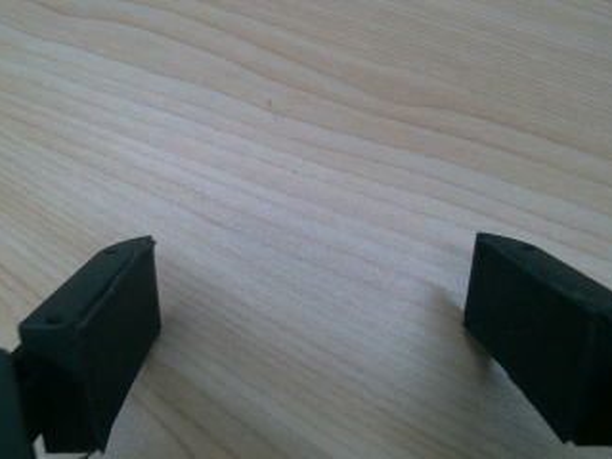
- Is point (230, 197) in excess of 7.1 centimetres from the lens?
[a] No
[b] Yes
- [b]
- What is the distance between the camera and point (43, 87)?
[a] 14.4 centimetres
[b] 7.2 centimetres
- [a]
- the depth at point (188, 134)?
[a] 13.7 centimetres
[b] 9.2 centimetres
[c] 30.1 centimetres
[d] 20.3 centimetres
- [a]
